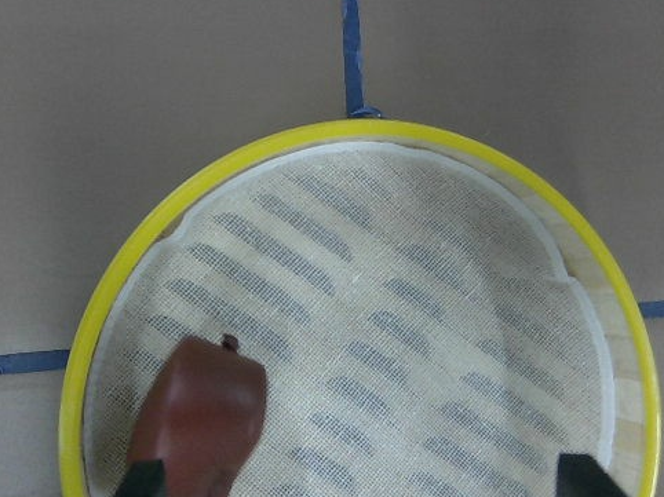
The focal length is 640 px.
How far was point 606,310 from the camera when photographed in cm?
32.2

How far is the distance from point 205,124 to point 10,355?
155 millimetres

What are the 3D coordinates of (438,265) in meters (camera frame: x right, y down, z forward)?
(0.054, 0.008, 0.329)

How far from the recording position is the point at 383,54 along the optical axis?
1.182 feet

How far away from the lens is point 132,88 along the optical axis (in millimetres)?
333

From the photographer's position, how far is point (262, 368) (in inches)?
12.09

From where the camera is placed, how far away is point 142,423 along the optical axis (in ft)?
0.905

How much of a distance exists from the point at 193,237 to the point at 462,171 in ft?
0.448

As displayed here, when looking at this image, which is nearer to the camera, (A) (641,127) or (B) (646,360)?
(B) (646,360)

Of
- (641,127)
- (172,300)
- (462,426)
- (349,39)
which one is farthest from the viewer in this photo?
(641,127)

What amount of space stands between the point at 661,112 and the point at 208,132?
0.272 m

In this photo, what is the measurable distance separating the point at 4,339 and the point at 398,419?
203 millimetres

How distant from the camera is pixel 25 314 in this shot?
0.319m

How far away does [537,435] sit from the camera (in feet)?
1.091

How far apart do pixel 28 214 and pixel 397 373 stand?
205 millimetres

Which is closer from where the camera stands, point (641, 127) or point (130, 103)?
point (130, 103)

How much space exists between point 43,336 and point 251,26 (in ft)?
0.646

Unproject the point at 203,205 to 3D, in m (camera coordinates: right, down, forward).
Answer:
(-0.061, -0.020, 0.300)

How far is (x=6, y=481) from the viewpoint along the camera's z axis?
1.035 feet

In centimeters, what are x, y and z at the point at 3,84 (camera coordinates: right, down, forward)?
(-16.8, -8.4, 32.0)

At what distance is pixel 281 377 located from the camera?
1.034 feet

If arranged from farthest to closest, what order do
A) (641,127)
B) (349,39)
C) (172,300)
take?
(641,127) > (349,39) > (172,300)

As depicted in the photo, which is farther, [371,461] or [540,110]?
[540,110]
